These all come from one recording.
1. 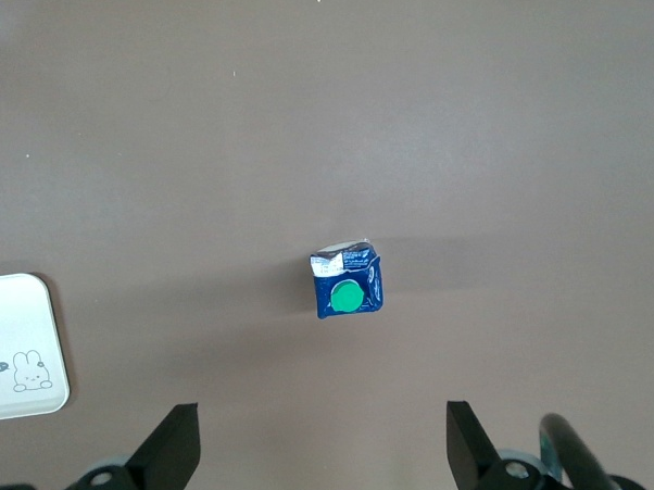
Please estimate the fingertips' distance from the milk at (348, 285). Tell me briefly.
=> roughly 0.265 meters
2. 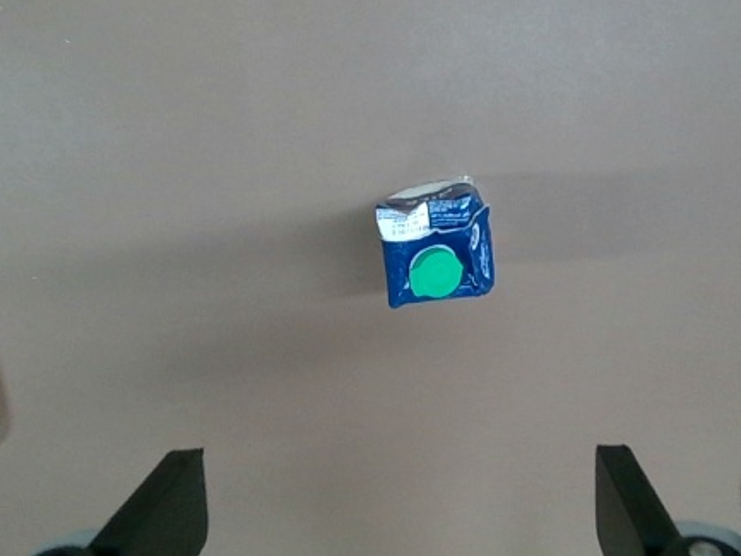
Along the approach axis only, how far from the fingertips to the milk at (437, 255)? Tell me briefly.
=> About 0.253 meters.
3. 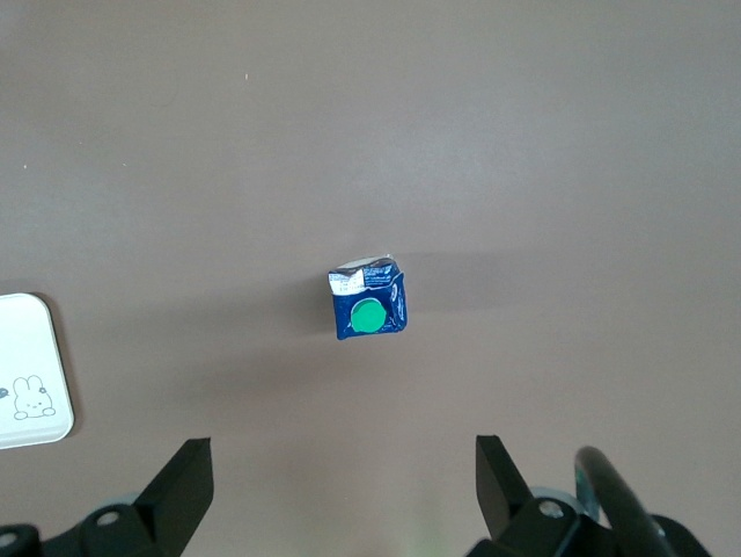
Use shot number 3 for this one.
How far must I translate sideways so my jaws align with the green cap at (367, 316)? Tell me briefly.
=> Looks like 0.008 meters right.
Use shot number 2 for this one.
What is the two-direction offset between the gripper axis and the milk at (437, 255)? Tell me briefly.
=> Move 0.009 meters right and 0.006 meters up to align with the milk at (437, 255).
